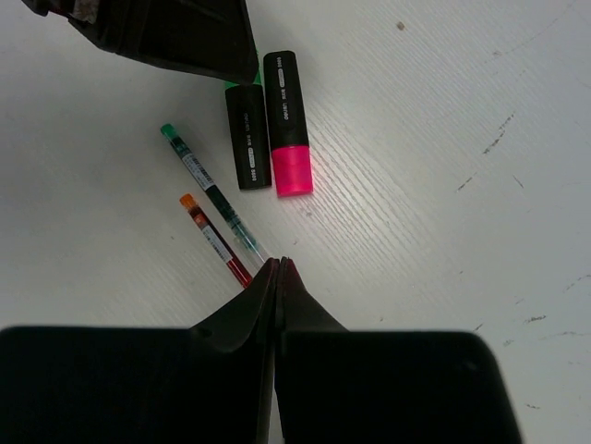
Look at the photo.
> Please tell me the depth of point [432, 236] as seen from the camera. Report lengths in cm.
26.0 cm.
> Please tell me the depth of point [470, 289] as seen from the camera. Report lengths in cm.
25.7 cm.
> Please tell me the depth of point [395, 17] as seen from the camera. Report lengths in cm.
27.0 cm.
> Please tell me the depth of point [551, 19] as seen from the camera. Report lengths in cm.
26.5 cm.
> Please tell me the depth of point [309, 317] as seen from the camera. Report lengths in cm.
8.7 cm.
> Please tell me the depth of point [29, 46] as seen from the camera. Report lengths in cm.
28.3 cm.
